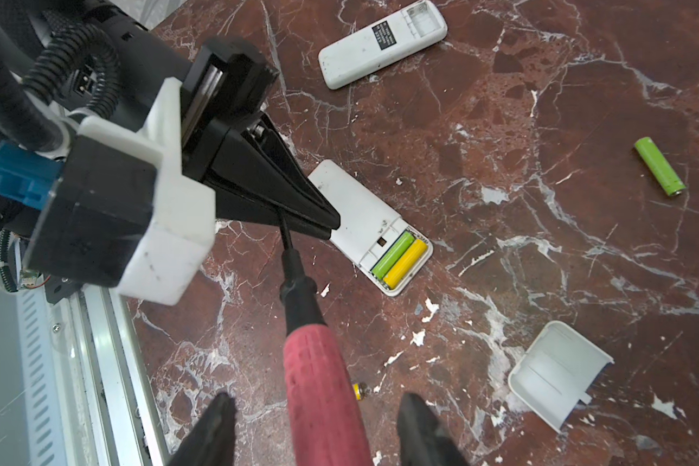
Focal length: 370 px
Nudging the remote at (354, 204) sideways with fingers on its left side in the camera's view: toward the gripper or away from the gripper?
away from the gripper

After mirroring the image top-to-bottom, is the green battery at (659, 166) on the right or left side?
right

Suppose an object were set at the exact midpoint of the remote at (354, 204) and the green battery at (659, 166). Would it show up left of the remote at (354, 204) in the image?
no

